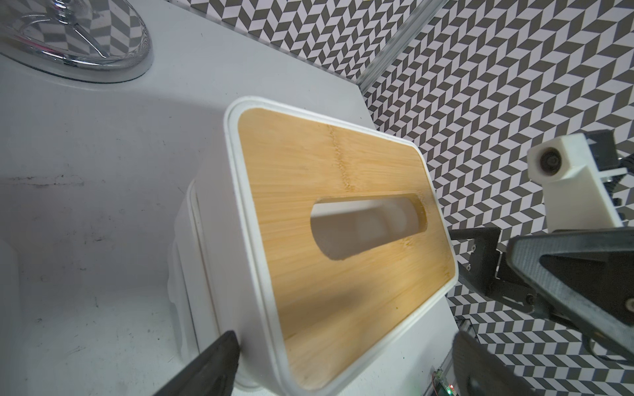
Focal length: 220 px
planar gripper move to the bamboo-lidded box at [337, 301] (mm; count left and down as positive): (-4, -4)
